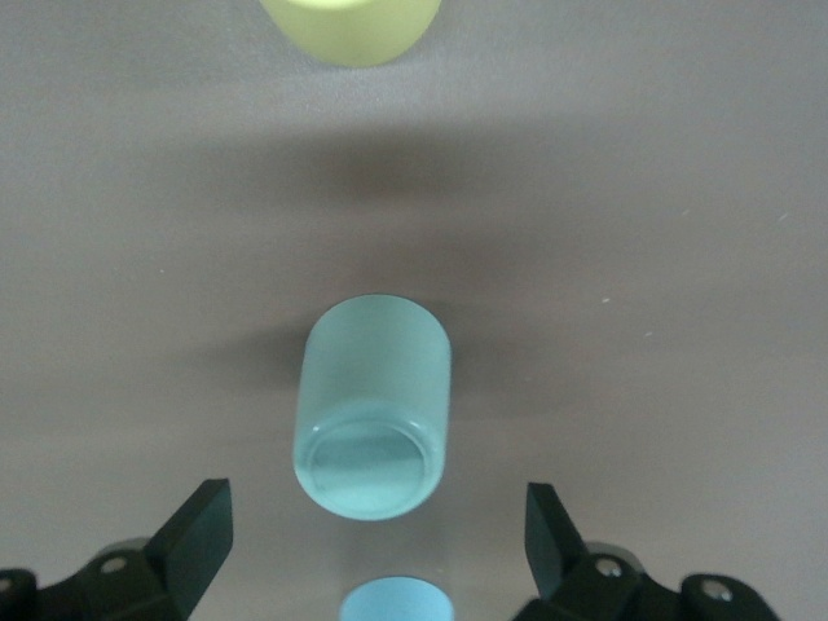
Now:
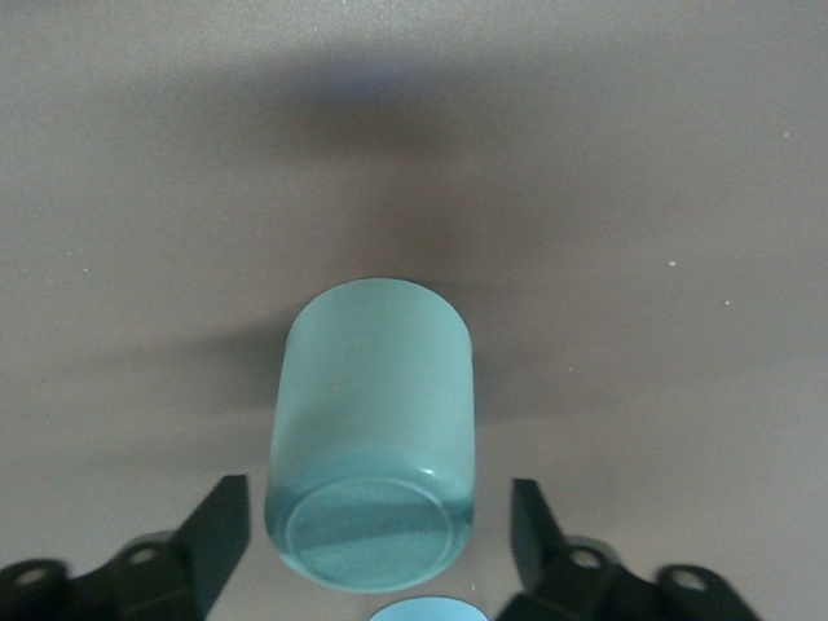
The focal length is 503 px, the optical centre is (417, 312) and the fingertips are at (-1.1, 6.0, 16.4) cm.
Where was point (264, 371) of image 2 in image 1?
[289, 361]
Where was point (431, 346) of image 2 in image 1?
[419, 343]
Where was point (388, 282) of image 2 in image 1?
[388, 298]
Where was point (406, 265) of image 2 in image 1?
[404, 286]
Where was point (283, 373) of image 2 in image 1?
[305, 359]
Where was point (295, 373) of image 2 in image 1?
[317, 357]
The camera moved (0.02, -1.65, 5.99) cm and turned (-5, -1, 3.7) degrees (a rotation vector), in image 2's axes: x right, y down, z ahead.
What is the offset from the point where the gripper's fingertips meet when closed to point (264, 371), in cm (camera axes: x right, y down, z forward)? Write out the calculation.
Same point in image 1: (289, 361)
Lens distortion: small
With the camera's turn undone = (289, 361) rotated by (5, 1, -3.7) degrees = (301, 325)
Shift in y = 325 - 371 = -46 px
Pixels from centre = 325 - 312 = 13 px
Depth = (focal length * move down - pixels from centre * move ahead) / shift = (503 * (-1.65) - 13 * 5.99) / (-46) = (-829.95 - 77.87) / (-46) = -907.82 / (-46) = 19.7 cm
Right of the camera = (x - centre x) * depth / focal length = (264 - 417) * 19.7 / 503 = -6.0 cm
Down from the camera = (y - centre y) * depth / focal length = (371 - 312) * 19.7 / 503 = 2.3 cm
From the fingertips = (right, down, depth) - fingertips = (-6.0, 2.3, 19.7) - (-1.1, 6.0, 16.4) = (-4.9, -3.7, 3.3) cm
Between the fingers? no
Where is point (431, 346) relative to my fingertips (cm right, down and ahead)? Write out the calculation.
Same point in image 1: (419, 343)
Lens distortion: small
With the camera's turn undone = (419, 343) rotated by (5, 1, -3.7) degrees = (428, 299)
Shift in y = 299 - 346 = -47 px
Pixels from centre = 299 - 312 = -13 px
Depth = (focal length * move down - pixels from centre * move ahead) / shift = (503 * (-1.65) - (-13) * 5.99) / (-47) = (-829.95 - (-77.87)) / (-47) = -752.08 / (-47) = 16.0 cm
Right of the camera = (x - centre x) * depth / focal length = (431 - 417) * 16.0 / 503 = 0.4 cm
Down from the camera = (y - centre y) * depth / focal length = (346 - 312) * 16.0 / 503 = 1.1 cm
From the fingertips = (right, down, depth) - fingertips = (0.4, 1.1, 16.0) - (-1.1, 6.0, 16.4) = (1.5, -4.9, -0.4) cm
Between the fingers? no
